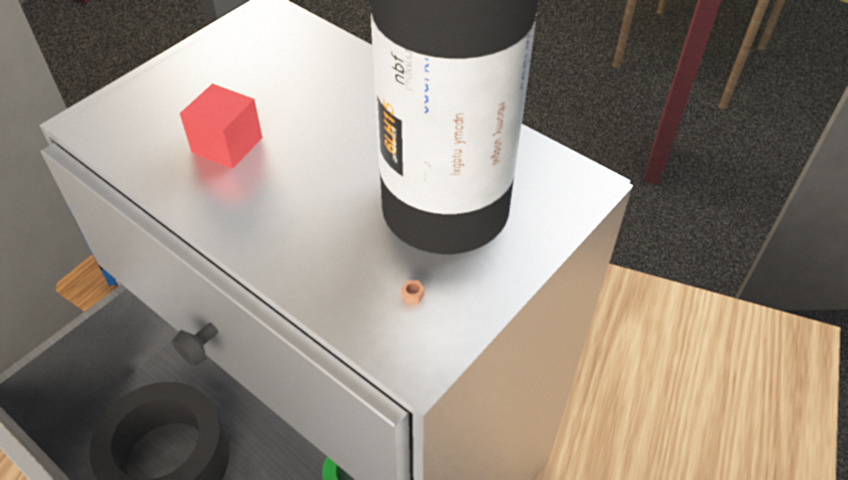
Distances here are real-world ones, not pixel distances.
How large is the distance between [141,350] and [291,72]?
1.109 ft

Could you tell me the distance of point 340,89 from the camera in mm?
613

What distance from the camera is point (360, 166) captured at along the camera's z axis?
559 millimetres

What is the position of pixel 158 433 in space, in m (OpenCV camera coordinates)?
(-0.253, 0.184, 0.745)

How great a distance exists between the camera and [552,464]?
2.941 ft

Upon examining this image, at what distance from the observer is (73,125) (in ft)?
1.920

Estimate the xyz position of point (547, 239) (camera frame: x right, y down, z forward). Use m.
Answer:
(0.082, 0.000, 0.516)

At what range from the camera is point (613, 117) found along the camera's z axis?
2521mm

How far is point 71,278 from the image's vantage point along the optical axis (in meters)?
1.062

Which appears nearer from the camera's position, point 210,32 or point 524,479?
point 210,32

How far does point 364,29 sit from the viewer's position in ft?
9.249

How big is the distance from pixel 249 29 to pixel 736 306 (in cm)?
72.8

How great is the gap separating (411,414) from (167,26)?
267.2cm

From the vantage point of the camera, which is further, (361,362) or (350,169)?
(350,169)

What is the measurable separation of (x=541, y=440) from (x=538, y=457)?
48 millimetres

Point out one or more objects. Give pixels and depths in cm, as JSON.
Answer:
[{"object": "cube", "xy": [221, 125], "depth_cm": 53.1}]

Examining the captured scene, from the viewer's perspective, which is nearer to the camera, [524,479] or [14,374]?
[14,374]

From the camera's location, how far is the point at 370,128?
1.918 feet
